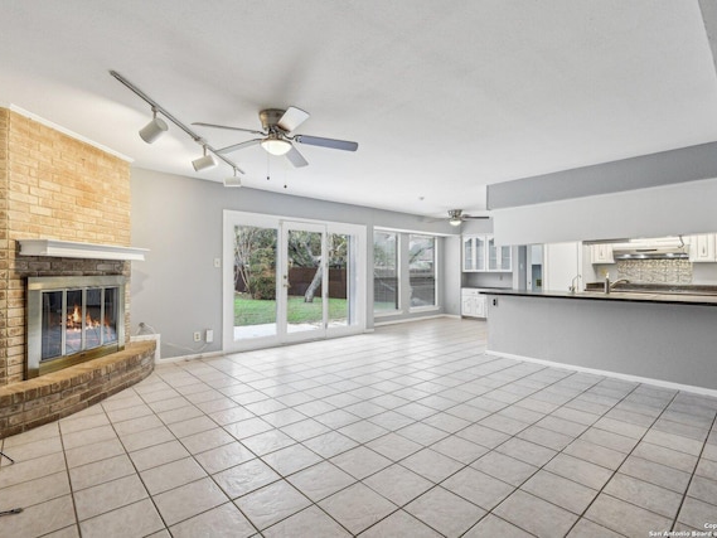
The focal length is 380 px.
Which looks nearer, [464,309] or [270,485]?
[270,485]

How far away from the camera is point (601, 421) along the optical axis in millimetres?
3130

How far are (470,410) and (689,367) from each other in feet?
8.09

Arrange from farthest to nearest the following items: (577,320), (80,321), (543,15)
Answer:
(577,320), (80,321), (543,15)

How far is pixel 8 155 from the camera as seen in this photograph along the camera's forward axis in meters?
3.01

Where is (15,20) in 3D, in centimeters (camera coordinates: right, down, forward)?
(-177, -128, 193)

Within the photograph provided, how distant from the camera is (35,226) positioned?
328cm

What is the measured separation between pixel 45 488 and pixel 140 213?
11.1ft

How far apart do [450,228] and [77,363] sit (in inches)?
307

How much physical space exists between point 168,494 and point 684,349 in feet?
15.8

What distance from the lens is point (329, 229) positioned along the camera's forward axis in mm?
6744

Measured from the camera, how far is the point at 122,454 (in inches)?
99.8

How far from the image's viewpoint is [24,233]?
3152mm

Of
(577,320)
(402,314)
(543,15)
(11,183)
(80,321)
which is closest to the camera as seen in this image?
(543,15)

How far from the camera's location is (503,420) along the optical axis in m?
3.13

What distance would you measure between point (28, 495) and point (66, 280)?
2.06 m

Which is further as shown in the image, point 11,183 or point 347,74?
point 11,183

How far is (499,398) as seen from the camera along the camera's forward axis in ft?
12.0

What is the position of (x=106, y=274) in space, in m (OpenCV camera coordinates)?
(-2.78, 0.06, 4.13)

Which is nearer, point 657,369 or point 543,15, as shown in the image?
point 543,15

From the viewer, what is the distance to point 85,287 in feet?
12.4

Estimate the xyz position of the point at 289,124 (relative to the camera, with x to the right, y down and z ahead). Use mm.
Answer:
(-506, -1054, 2746)

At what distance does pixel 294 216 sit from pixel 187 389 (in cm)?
323
